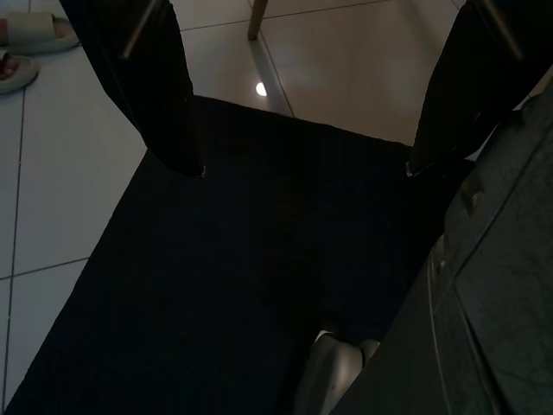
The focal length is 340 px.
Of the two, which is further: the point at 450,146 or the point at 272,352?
the point at 272,352

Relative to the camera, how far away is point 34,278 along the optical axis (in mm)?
581

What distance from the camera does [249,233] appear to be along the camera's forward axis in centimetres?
65.0

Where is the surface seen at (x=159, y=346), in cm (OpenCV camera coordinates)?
(-19.7, 22.1, 55.1)

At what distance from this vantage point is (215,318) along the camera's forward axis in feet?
1.89

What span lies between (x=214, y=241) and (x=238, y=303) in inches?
4.96

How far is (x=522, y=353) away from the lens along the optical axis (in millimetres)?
125

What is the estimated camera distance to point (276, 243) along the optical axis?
25.47 inches

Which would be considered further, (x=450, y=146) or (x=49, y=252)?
(x=49, y=252)

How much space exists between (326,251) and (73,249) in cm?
47.1

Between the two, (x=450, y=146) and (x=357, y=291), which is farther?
(x=357, y=291)

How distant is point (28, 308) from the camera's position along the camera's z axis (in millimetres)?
559

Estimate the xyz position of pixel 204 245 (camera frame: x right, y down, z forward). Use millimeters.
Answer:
(-140, 62, 634)

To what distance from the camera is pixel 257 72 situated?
84.2 cm

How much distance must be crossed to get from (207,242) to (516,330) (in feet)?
1.82

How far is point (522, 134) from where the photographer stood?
7.6 cm

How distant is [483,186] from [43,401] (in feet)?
2.16

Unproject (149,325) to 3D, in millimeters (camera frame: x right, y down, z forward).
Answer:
(-217, 191, 563)

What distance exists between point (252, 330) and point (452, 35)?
54.8 centimetres

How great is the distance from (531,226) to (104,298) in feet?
2.03

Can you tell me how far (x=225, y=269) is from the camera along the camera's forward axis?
61.5cm
